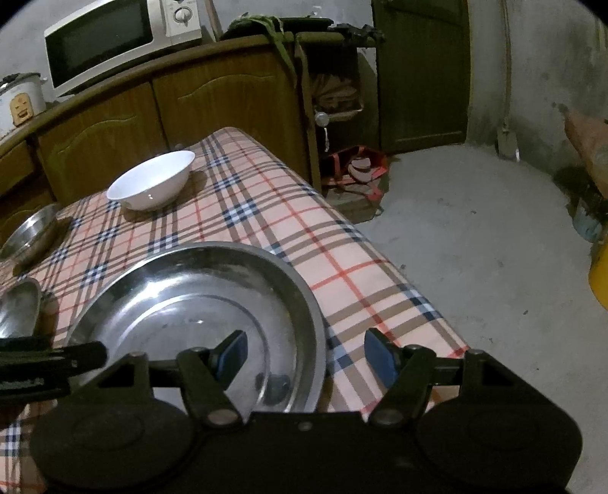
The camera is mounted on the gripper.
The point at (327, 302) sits 0.201 m from the camera.
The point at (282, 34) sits 0.516 m from the camera.
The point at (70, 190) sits 0.564 m from the camera.
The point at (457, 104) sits 1.469 m from the camera.
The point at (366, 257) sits 0.231 m from the camera.
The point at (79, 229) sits 0.373 m from the camera.
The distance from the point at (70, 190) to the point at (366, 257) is 0.805 m.
